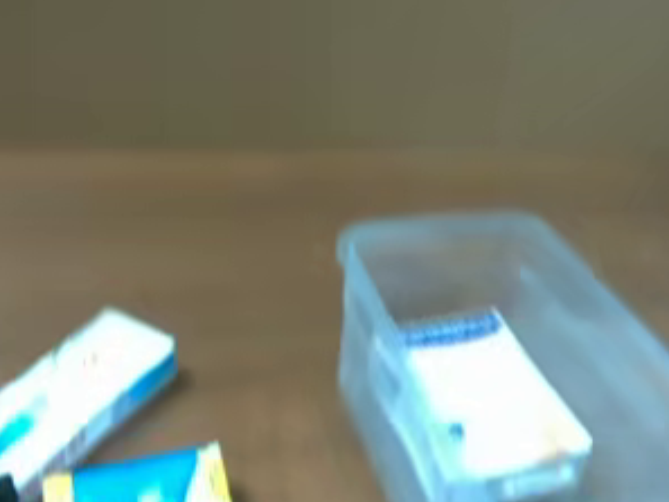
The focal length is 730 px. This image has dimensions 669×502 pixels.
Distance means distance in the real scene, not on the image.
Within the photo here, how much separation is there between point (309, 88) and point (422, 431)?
1.288 feet

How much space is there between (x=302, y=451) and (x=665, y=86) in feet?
1.762

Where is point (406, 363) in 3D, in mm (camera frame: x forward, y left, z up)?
(314, -31, -48)

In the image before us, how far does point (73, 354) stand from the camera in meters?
0.393

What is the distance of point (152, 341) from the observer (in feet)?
1.349

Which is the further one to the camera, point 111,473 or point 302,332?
point 302,332

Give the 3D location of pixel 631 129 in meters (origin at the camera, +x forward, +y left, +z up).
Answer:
(0.728, -0.303, 0.124)

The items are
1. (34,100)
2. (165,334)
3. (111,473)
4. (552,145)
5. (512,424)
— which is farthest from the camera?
(552,145)

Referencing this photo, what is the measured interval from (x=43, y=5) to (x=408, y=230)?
13.58 inches

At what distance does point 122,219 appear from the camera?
55.1 cm

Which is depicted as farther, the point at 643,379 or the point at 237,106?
the point at 237,106

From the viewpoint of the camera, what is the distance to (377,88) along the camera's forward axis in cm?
64.5

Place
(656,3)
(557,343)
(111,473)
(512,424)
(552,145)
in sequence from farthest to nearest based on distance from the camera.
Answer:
(552,145)
(656,3)
(557,343)
(512,424)
(111,473)

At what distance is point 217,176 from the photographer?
0.615 meters

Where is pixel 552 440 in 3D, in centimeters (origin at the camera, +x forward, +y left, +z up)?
(35.6, -10.8, -9.4)

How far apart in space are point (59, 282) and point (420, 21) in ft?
1.163

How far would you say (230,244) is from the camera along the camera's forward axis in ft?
1.771

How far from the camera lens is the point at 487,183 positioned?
0.665 metres

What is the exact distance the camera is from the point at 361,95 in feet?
2.120

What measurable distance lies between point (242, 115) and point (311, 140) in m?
0.067

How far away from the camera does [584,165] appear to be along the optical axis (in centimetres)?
72.1

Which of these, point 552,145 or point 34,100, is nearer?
point 34,100

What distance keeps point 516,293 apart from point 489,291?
0.017 meters
